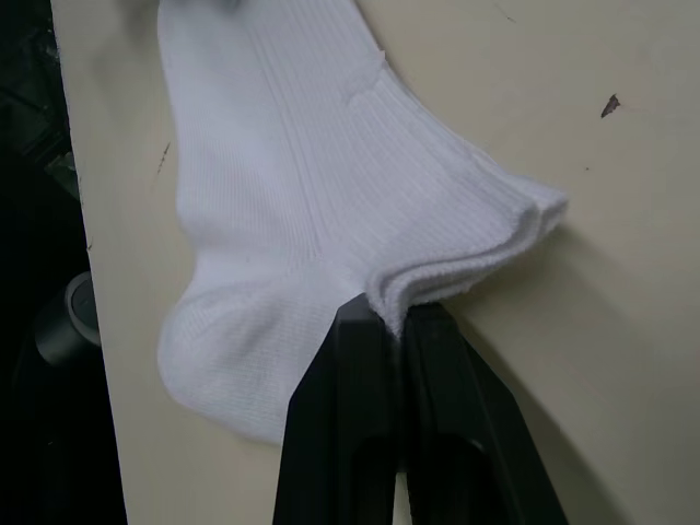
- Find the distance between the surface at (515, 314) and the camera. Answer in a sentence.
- It's roughly 90 mm from the lens.
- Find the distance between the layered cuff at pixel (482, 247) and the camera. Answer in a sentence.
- It's roughly 84 mm from the lens.
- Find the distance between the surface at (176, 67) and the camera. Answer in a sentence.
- It's roughly 179 mm from the lens.
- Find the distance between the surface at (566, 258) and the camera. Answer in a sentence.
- It's roughly 91 mm from the lens.
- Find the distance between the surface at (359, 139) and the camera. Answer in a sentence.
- It's roughly 119 mm from the lens.
